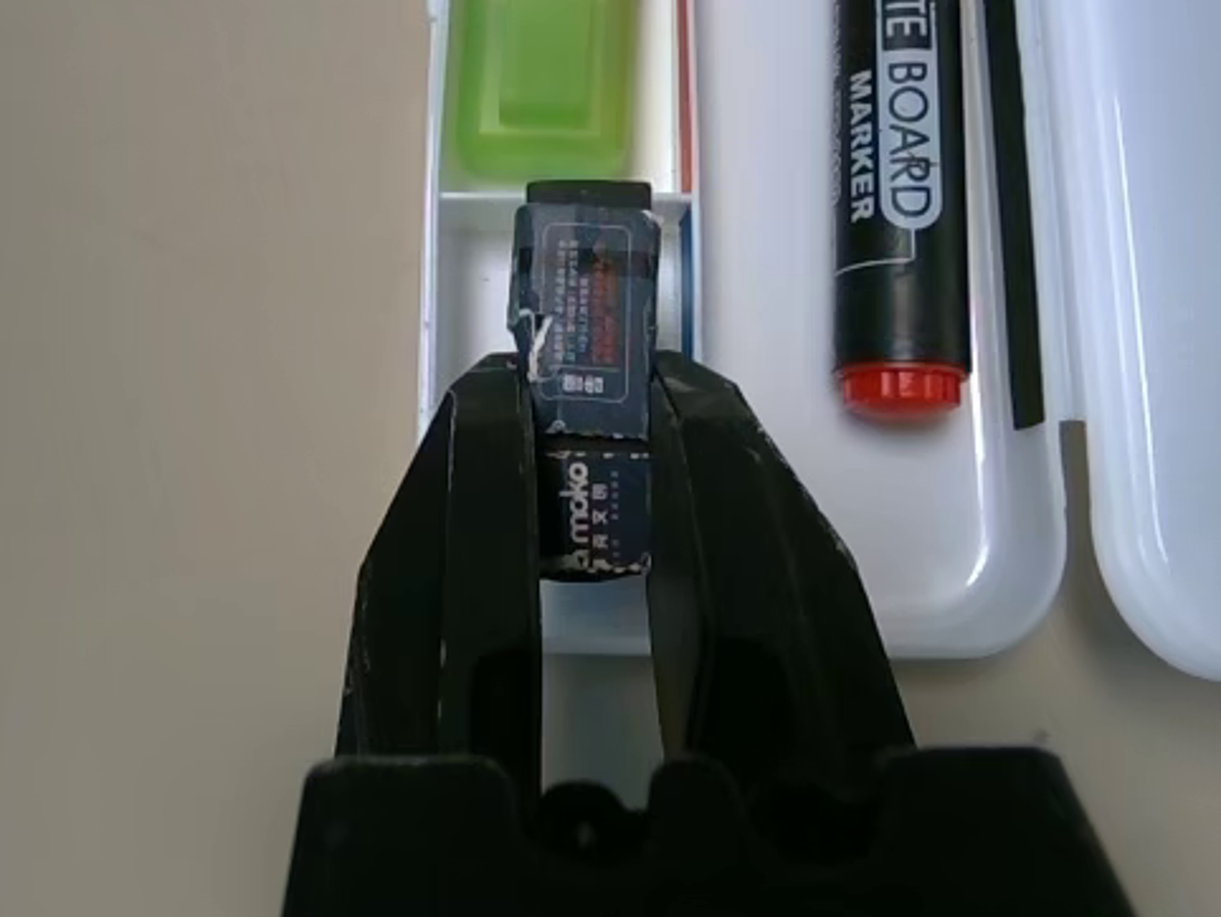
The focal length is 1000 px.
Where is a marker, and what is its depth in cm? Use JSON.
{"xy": [900, 79], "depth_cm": 14.1}
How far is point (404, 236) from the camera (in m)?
0.15
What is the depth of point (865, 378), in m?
0.14
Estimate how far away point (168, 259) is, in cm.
15.5
